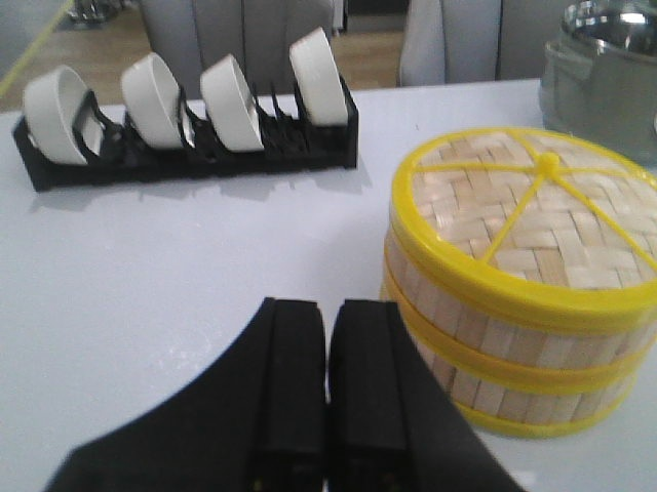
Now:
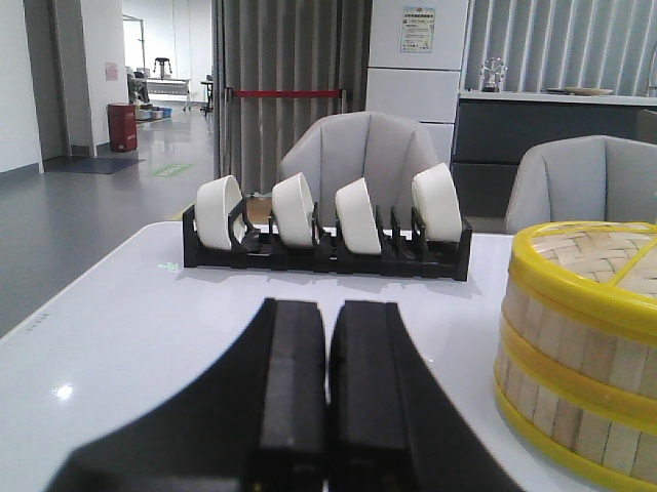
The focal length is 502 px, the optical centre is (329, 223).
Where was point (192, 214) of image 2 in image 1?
[25, 127]
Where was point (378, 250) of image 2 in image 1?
[260, 146]
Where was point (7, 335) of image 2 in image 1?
out of view
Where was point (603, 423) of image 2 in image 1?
[474, 380]
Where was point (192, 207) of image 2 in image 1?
[22, 118]
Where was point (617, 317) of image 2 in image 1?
[489, 301]
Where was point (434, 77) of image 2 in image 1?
out of view
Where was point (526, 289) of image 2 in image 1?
[404, 251]
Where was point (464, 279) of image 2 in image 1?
[354, 165]
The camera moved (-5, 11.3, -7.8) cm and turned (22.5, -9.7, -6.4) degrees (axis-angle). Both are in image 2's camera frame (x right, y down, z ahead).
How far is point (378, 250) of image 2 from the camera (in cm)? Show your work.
Match in image 1: (260, 146)
Lens distortion: small
Without the rotation = (260, 146) rotated by (-22.5, 9.7, 6.4) degrees = (344, 343)
Parallax in y = 343 - 250 = 93 px
Pixels from centre = 343 - 223 = 120 px
Depth = (focal length · move down - pixels from centre · move ahead) / parallax = (502 · 11.3 - 120 · (-7.8)) / 93 = (5672.6 - (-936)) / 93 = 6608.6 / 93 = 71.1 cm
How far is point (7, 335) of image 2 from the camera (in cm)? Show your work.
Match in image 1: out of view, so can't triangulate
Depth by eye ≈ 52.0 cm
